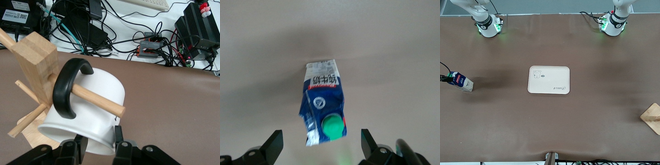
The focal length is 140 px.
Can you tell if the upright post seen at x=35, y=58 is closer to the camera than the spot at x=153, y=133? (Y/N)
Y
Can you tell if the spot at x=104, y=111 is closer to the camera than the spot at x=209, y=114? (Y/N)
Y
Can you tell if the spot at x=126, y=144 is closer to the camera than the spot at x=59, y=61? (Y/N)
Y
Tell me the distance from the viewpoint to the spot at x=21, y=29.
48.9cm
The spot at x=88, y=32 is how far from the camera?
55.3cm
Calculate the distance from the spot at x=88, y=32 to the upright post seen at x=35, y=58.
48.0cm
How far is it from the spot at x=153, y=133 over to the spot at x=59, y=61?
40.8cm
